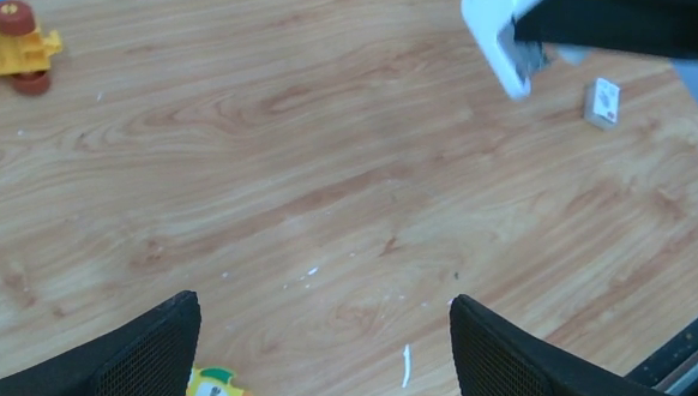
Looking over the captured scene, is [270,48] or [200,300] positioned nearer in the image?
[200,300]

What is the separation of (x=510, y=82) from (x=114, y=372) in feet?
0.798

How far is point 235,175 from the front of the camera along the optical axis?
0.423 m

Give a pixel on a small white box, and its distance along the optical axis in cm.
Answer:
(601, 103), 60.0 cm

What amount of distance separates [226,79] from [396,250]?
21.0 centimetres

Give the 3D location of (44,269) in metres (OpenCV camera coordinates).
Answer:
(-0.210, 0.049, 0.344)

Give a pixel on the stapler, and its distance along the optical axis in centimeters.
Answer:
(497, 25), 26.2 centimeters

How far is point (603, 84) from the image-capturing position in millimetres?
614

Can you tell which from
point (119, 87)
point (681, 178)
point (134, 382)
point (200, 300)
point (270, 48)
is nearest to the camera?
point (134, 382)

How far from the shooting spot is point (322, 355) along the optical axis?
1.276 feet

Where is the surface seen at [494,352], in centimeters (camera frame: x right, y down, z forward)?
(3.1, 3.2, 10.8)

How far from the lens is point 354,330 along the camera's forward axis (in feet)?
1.334

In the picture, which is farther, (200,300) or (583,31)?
(200,300)

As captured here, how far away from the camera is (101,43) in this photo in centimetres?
42.7

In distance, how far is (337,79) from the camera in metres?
0.500

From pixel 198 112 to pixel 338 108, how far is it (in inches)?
5.04

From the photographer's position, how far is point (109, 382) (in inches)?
3.35

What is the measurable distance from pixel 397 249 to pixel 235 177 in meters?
0.150

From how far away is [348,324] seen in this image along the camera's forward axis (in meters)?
0.407
